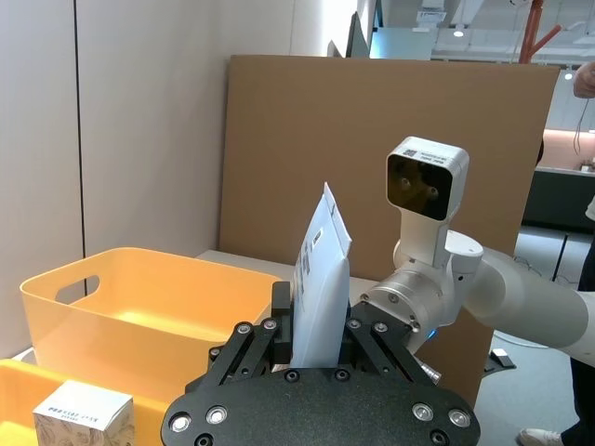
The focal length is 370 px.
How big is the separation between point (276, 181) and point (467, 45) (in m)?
4.070

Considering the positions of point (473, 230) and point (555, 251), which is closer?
point (473, 230)

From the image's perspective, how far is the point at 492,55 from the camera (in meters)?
3.925

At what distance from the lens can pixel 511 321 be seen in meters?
0.364

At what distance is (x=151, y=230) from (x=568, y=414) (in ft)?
5.745

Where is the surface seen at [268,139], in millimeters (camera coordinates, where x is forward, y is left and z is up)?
(917, 71, 212)

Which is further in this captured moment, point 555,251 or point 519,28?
point 519,28

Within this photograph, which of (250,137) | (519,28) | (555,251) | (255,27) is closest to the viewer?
(250,137)

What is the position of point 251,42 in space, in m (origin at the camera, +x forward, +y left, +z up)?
(1.022, 0.126, 0.513)

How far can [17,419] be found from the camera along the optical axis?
38.0cm

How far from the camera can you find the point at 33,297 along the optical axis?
0.415 m

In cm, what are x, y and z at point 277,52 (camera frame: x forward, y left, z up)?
(122.8, 6.4, 58.1)

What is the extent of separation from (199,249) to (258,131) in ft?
1.110

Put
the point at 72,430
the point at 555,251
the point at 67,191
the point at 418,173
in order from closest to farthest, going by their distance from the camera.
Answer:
the point at 418,173
the point at 72,430
the point at 67,191
the point at 555,251

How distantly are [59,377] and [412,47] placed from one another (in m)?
4.675

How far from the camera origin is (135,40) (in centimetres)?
60.7

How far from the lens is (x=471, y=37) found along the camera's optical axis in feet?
13.002

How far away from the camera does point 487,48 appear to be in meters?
3.932

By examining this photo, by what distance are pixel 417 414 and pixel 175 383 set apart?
342mm

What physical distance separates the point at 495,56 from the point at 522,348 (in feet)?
10.883

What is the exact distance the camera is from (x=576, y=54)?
3.926 metres

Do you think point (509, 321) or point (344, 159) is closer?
point (509, 321)

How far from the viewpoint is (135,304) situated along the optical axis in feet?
2.011
